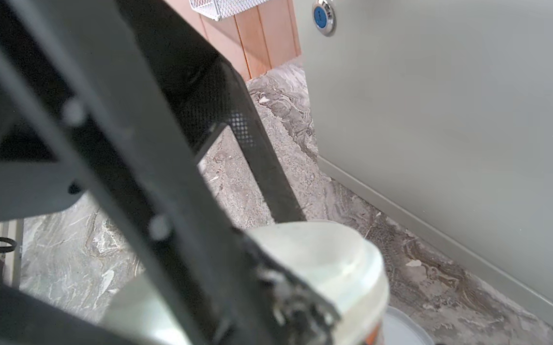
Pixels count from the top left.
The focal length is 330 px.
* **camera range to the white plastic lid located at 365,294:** 6 centimetres
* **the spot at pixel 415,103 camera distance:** 22 centimetres
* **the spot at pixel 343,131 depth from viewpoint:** 32 centimetres
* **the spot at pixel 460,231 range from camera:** 24 centimetres
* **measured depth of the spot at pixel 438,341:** 22 centimetres
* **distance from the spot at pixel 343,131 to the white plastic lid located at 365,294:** 27 centimetres
